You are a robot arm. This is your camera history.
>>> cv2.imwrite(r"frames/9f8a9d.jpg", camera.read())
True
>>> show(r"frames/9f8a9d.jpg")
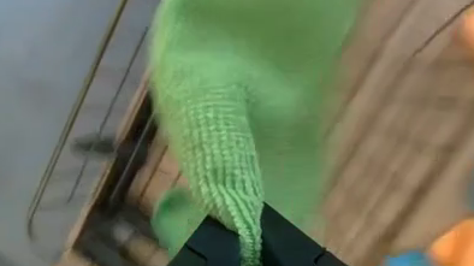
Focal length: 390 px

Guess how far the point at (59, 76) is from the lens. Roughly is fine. 129 cm.
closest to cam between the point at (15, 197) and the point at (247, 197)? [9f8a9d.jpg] The point at (247, 197).
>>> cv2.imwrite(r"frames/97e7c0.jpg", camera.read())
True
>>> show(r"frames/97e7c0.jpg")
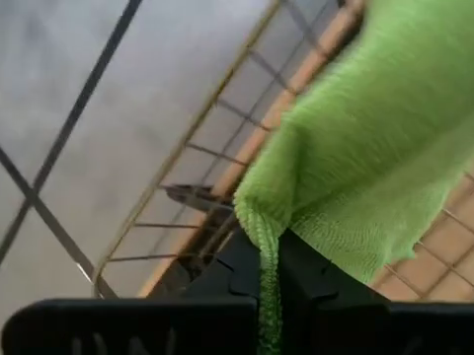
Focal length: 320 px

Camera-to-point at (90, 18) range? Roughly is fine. 147 cm.
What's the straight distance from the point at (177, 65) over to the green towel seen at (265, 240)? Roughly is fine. 126 cm.
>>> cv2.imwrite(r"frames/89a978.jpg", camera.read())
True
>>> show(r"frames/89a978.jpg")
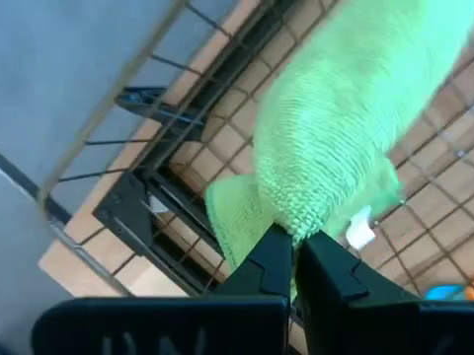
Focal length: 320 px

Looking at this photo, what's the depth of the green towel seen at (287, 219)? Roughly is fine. 10 cm.
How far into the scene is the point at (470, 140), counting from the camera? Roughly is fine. 23 cm.
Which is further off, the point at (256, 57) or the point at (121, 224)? The point at (121, 224).
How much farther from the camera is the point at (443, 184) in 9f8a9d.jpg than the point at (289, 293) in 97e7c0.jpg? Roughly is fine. 26 cm.
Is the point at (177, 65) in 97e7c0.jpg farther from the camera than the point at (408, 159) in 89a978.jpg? Yes.
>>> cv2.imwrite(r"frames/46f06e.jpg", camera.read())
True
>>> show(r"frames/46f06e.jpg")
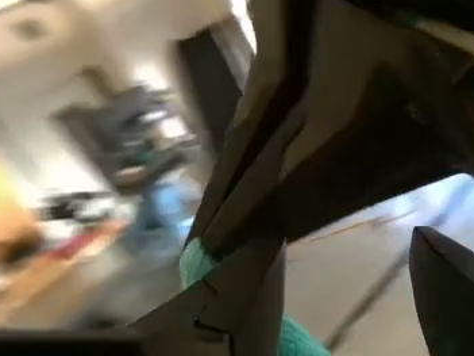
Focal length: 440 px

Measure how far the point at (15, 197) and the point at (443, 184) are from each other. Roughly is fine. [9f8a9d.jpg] 140 cm.
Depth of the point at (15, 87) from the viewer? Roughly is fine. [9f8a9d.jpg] 132 cm.
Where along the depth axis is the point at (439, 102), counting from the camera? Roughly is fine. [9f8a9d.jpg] 33 cm.
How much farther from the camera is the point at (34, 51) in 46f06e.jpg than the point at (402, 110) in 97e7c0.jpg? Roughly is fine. 392 cm.
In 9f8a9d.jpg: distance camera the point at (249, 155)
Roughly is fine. 10 cm.
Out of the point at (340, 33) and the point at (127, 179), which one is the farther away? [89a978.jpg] The point at (127, 179).
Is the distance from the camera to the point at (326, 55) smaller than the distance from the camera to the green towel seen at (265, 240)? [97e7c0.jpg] No.
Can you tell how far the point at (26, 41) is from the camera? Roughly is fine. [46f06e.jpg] 398 cm.
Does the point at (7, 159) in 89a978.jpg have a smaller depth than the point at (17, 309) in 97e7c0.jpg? Yes.
